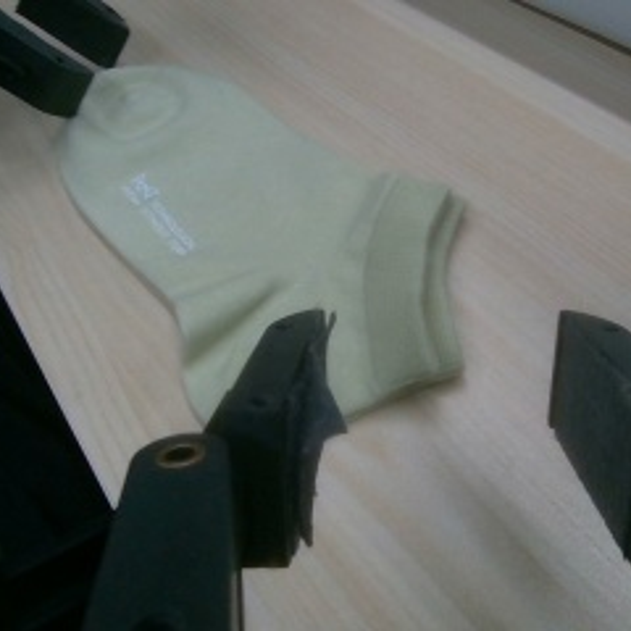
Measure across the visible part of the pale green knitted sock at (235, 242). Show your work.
Physical size ≈ 11.8 cm
Endpoints: (110, 245), (447, 239)
Apparent size = √((447 - 110)² + (245 - 239)²) = 337 px
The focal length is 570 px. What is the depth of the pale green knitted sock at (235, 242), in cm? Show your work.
Distance from the camera = focal length · physical size / apparent size = 570 · 11.8 / 337 = 20.0 cm
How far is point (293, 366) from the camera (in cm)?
8.1
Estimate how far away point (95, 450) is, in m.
0.159
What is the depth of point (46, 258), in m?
0.201
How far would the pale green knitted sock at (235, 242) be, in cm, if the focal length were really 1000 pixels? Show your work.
Distance from the camera = focal length · physical size / apparent size = 1000 · 11.8 / 337 = 35.0 cm
